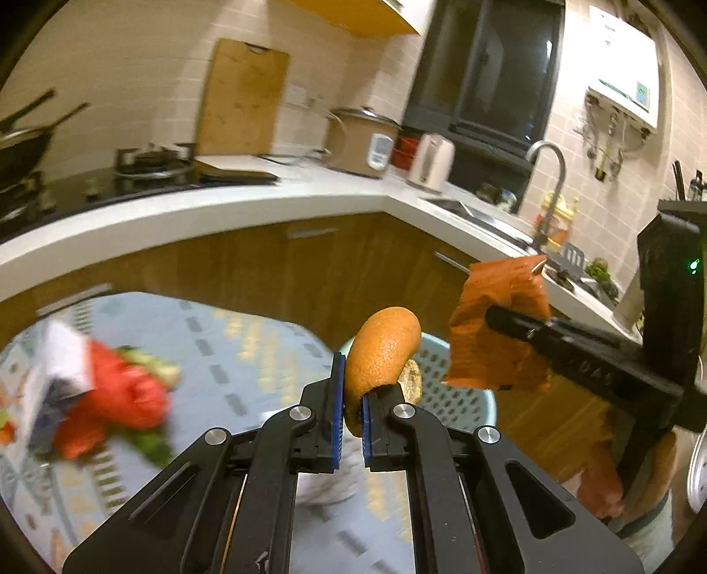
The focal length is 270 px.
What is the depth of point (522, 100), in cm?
81.6
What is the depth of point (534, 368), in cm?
14.5
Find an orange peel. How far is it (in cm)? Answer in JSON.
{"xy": [383, 349], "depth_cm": 10.5}
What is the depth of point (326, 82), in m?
0.938
